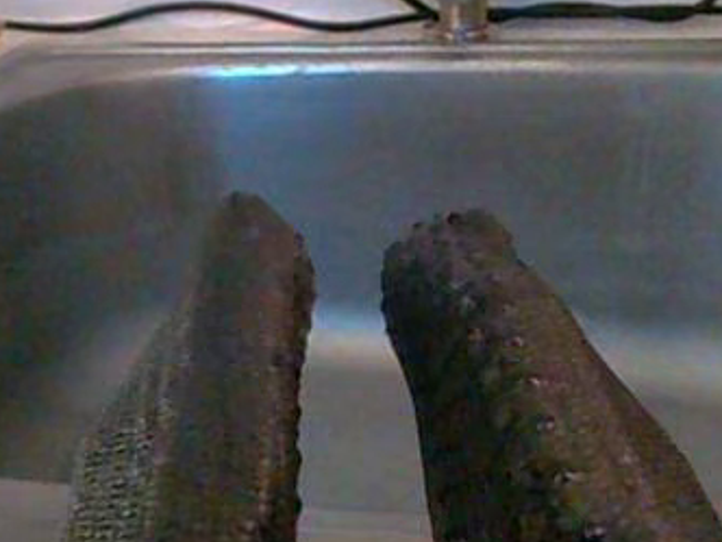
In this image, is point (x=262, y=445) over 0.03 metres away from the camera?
Yes.
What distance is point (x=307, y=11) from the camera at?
Approximately 0.523 metres.
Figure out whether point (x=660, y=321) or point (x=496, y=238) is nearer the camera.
Point (x=496, y=238).
